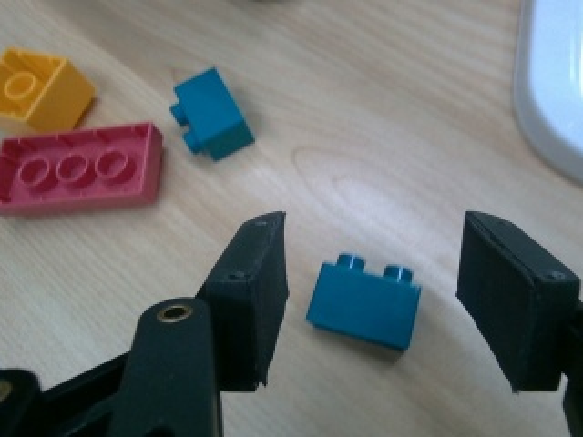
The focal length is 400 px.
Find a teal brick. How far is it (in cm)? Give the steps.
Pixel: (363, 303)
Opposite edges: (315, 284), (417, 313)
Size in pixels = √((417 - 315)² + (313 - 284)²) = 106 px
Real size ≈ 3.3 cm
Distance from the camera = focal length × real size / size in pixels = 400 × 3.3 / 106 = 12.5 cm
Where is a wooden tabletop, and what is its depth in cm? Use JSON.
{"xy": [394, 164], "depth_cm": 15.3}
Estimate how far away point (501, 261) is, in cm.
7.9
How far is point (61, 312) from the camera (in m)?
0.143
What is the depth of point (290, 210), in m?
0.150
